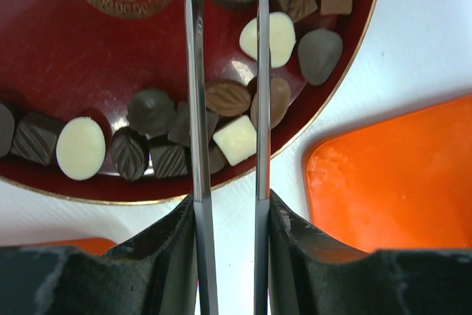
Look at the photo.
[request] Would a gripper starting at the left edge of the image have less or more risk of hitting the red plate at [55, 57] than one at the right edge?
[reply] more
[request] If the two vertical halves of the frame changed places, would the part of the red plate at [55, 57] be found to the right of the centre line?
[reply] yes
